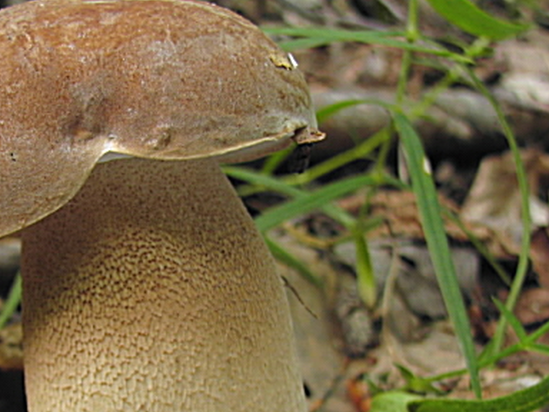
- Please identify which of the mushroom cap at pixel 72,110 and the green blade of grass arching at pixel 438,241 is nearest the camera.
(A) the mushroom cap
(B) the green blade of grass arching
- A
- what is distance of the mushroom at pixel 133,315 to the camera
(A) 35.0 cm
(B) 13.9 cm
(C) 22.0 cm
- C
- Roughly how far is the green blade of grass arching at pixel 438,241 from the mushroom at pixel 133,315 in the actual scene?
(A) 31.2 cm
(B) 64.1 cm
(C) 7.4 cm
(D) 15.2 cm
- C
